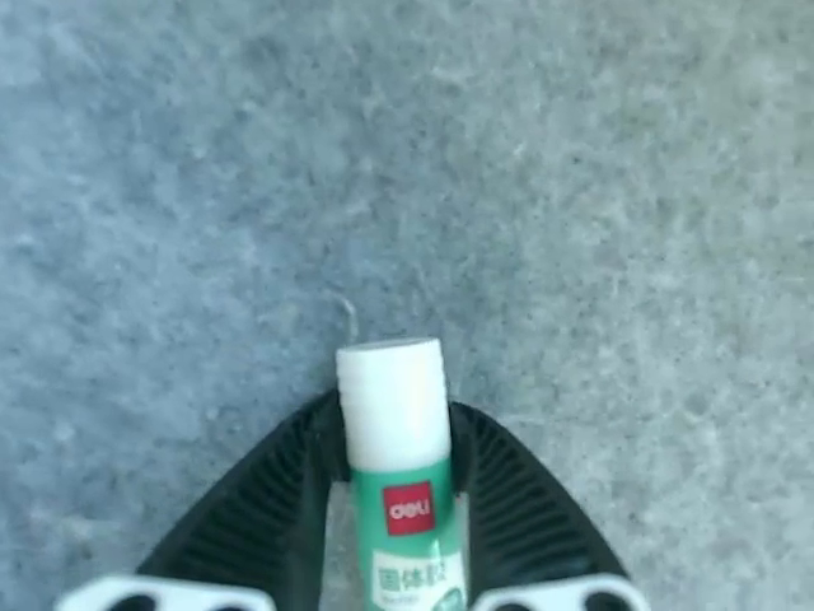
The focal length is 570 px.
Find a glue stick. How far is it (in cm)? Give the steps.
Pixel: (392, 382)
Opposite edges: (353, 483), (450, 473)
Size in the image = sqrt((450 - 353)^2 + (483 - 473)^2) = 98 px
Actual size: about 2.0 cm
Depth = focal length * actual size / size in the image = 570 * 2.0 / 98 = 11.6 cm
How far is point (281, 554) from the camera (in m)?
0.087
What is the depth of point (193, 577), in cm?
8.2
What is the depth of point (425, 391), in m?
0.118
